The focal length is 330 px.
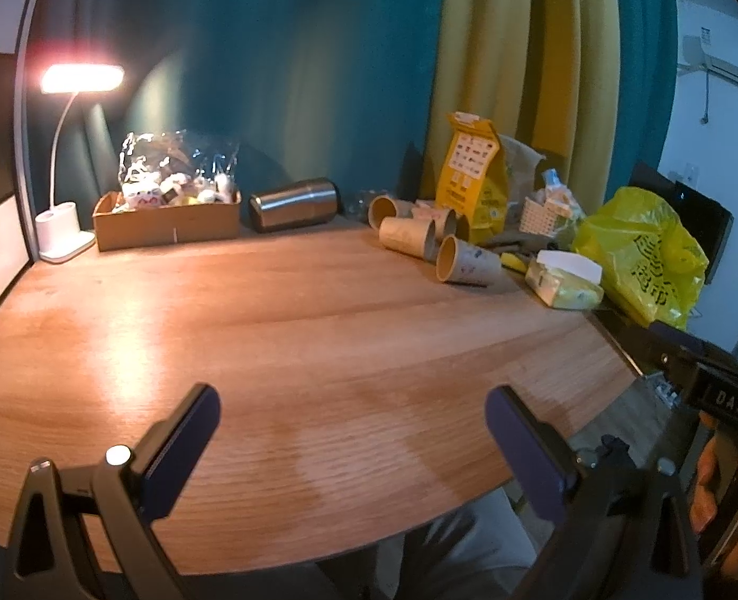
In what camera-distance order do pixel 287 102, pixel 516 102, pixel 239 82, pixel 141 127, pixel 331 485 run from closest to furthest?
pixel 331 485, pixel 141 127, pixel 239 82, pixel 287 102, pixel 516 102

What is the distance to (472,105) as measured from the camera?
25.04 inches

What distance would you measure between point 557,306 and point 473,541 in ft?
1.21

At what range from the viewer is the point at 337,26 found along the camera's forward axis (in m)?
0.45

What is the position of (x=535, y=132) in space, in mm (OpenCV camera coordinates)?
(459, -449, 712)

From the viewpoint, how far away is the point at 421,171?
29.45 inches

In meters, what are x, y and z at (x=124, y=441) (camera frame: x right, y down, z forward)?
(-0.186, 0.110, 0.179)

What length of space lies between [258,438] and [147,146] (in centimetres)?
50.0

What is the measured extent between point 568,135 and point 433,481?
81.6cm

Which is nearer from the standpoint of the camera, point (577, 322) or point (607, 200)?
point (577, 322)

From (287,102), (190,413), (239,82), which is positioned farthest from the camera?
(287,102)

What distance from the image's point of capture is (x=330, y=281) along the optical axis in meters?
0.44

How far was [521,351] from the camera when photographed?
369 millimetres

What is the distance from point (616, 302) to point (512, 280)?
214mm

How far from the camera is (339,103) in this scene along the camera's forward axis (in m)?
0.56

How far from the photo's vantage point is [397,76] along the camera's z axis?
567mm

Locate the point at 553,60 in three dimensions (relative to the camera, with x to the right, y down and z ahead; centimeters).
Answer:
(47.9, -60.1, 55.2)

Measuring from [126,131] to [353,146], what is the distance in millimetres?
452

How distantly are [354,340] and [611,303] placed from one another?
491 millimetres

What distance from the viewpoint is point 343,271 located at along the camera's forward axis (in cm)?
46.9

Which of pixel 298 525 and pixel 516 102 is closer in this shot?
pixel 298 525

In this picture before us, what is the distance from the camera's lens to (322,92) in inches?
20.91

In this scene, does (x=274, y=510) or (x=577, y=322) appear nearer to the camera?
(x=274, y=510)
